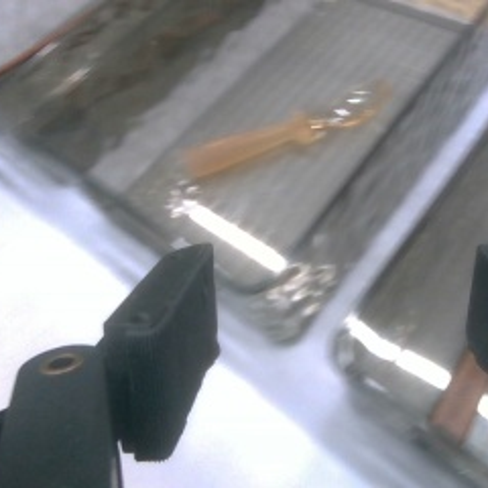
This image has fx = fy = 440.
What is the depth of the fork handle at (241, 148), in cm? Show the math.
Physical span ≈ 7.8 cm
Edge pixels: (185, 167), (309, 126)
Span in the image = √((309 - 185)² + (167 - 126)²) = 131 px
Distance = focal length × physical span / span in the image = 440 × 7.8 / 131 = 26.2 cm
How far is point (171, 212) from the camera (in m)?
0.265
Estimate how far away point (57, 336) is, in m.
0.238
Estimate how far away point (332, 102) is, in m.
0.291
